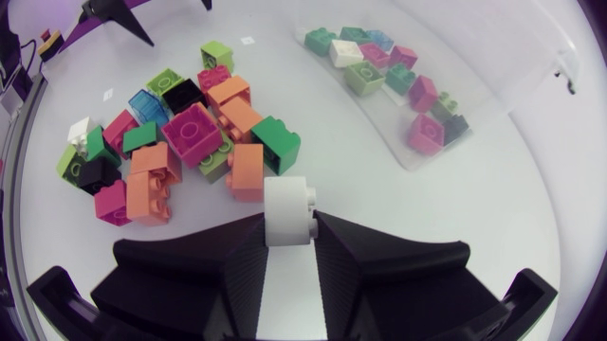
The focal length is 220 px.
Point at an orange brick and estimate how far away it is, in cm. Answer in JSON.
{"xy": [245, 161], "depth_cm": 13.5}
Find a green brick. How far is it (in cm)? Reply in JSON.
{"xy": [365, 80], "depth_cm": 18.2}
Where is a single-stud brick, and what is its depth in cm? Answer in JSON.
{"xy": [319, 37], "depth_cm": 21.1}
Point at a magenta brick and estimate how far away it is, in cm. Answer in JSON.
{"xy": [427, 131], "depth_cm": 14.1}
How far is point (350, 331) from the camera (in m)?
0.04
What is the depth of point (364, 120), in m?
0.20
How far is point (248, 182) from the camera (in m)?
0.13
